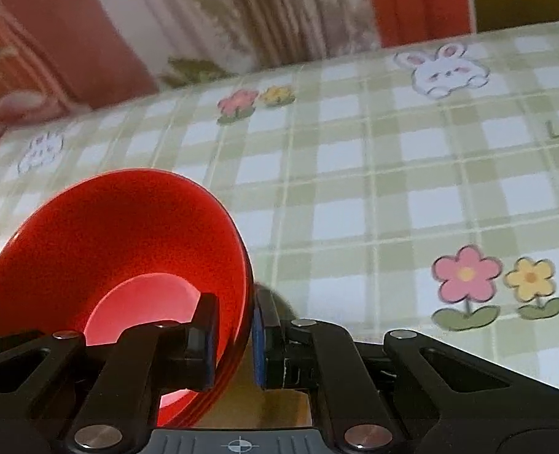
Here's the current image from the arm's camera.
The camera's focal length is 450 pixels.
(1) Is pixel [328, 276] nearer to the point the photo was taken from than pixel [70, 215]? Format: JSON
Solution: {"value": false}
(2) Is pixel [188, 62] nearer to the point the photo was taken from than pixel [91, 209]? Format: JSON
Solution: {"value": false}
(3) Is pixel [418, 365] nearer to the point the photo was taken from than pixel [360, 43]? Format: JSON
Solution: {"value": true}
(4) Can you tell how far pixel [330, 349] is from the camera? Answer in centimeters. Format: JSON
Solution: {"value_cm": 8.7}
